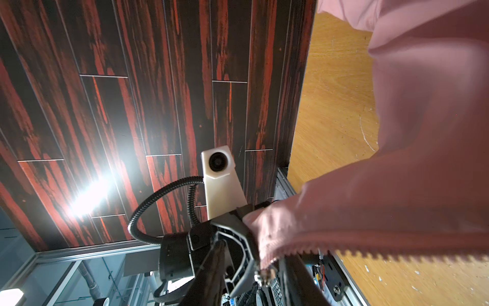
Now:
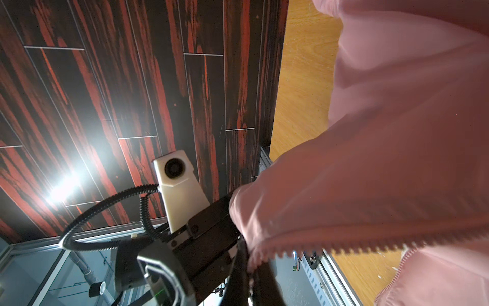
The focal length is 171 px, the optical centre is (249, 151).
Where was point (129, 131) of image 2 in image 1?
[156, 149]
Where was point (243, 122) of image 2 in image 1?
[261, 143]
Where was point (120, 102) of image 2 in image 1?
[151, 123]
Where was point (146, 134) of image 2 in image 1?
[171, 152]
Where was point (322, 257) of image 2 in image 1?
[347, 288]
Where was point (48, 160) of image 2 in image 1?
[83, 173]
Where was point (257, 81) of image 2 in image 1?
[277, 105]
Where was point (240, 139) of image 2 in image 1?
[258, 160]
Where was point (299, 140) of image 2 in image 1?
[320, 164]
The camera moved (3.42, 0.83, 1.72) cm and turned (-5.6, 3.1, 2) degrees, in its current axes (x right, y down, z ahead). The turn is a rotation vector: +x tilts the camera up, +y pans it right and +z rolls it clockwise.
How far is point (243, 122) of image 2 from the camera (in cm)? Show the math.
Same point in image 1: (261, 143)
Lens distortion: small
Corrected for the turn = (261, 143) rotated by (5.6, -3.1, -2) degrees = (251, 126)
Shift in x = 251 − 243 = 8 px, too small to triangulate
Estimated depth ≈ 62.9 cm
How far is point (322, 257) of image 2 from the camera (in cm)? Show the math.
Same point in image 1: (347, 288)
Lens distortion: small, but non-square pixels can throw off triangulation
Estimated depth ≈ 37.7 cm
